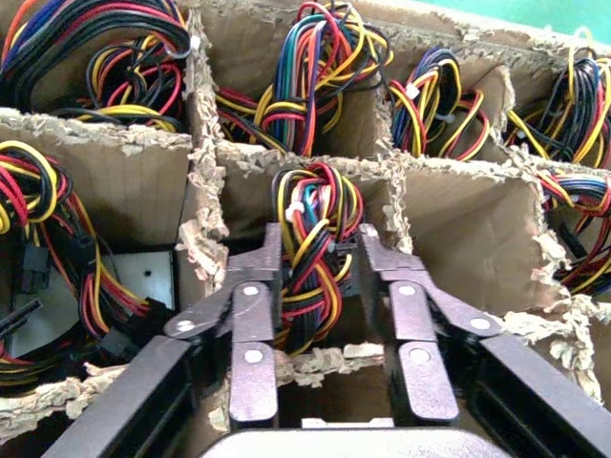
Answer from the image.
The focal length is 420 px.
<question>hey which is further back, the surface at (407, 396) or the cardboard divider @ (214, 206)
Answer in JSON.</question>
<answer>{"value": "cardboard divider @ (214, 206)"}</answer>
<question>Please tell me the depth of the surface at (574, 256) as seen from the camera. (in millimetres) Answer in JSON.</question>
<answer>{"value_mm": 270}</answer>
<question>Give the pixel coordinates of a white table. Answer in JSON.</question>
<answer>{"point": null}</answer>
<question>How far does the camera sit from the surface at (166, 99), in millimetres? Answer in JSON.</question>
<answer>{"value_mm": 186}</answer>
